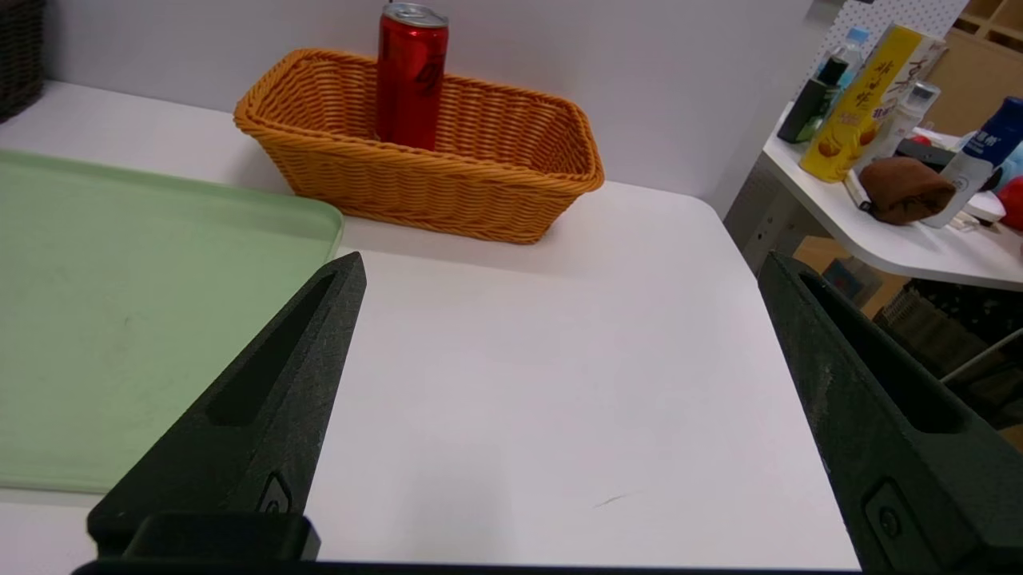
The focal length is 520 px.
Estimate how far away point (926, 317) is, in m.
1.232
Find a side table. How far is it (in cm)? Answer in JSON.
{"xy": [879, 247], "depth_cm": 62.8}
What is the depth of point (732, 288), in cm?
49.4
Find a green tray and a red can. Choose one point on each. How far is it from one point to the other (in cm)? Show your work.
Green tray: pixel (113, 319), depth ≈ 32.1 cm
Red can: pixel (411, 76), depth ≈ 42.2 cm
Gap across the image ≈ 25.6 cm
Depth gap = 42.2 - 32.1 = 10.1 cm
Distance = √(gap across the image² + depth gap²) = √(25.6² + 10.1²) = 27.5 cm
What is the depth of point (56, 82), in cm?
52.9
